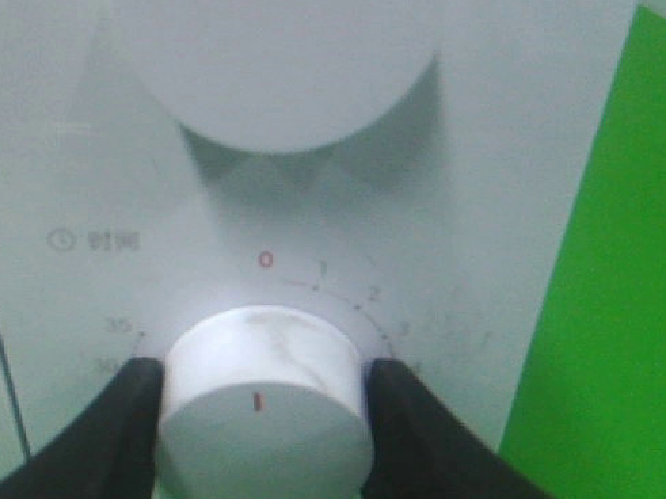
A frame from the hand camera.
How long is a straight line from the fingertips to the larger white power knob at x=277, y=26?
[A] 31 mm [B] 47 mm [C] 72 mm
[C]
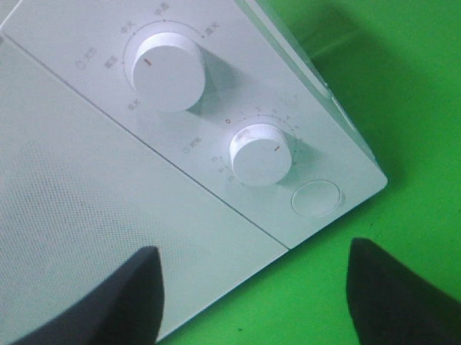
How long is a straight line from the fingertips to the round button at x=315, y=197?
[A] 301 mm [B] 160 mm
[B]
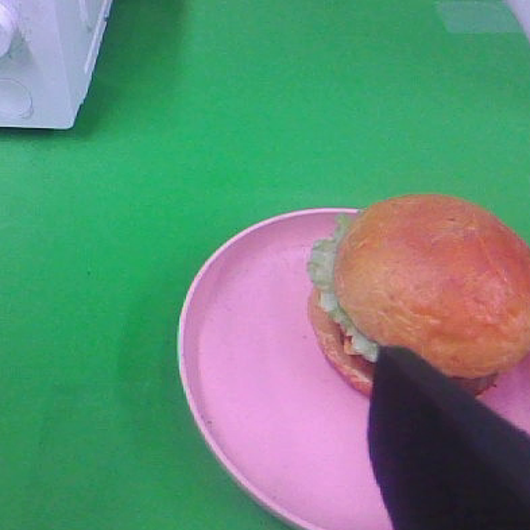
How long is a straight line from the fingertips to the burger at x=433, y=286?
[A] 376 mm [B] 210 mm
[B]
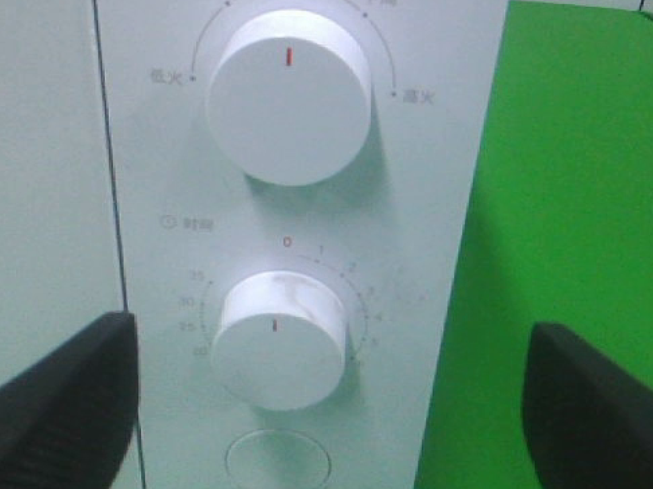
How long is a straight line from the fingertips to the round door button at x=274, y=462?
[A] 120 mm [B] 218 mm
[A]
